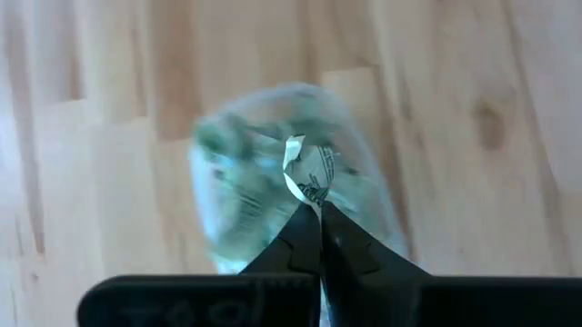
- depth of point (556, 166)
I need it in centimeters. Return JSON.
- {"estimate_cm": 19.4}
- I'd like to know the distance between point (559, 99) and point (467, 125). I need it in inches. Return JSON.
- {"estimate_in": 2.5}
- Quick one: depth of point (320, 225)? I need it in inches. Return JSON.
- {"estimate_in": 3.4}
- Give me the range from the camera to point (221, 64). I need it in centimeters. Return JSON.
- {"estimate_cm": 21.7}
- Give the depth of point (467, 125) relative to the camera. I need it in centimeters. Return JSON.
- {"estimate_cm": 20.0}
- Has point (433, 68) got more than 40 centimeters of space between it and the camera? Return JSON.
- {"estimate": false}
